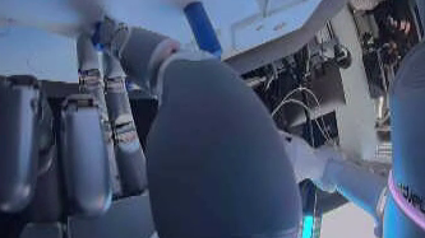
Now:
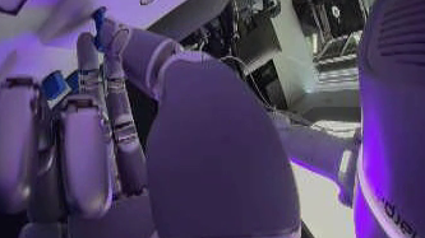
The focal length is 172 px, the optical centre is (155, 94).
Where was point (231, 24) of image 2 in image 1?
[305, 64]
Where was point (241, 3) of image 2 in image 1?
[314, 48]
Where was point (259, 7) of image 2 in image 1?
[330, 55]
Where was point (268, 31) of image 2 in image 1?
[336, 81]
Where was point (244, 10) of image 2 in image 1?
[315, 55]
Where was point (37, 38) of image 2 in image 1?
[233, 27]
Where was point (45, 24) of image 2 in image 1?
[241, 22]
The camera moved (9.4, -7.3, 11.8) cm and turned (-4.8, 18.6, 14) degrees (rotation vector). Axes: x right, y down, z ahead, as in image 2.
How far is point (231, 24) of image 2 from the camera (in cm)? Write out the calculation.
Match in image 1: (305, 64)
Lens distortion: too large to triangulate
Estimated depth ≈ 63.8 cm
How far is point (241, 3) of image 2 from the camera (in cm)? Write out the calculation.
Match in image 1: (314, 48)
Lens distortion: too large to triangulate
Estimated depth ≈ 130.8 cm
